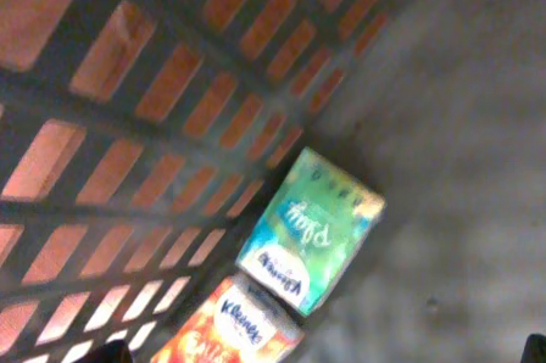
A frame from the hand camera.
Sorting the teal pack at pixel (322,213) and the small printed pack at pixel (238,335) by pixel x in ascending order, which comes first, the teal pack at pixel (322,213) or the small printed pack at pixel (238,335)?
The small printed pack.
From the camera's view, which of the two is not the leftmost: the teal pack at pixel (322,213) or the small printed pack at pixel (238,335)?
The teal pack.
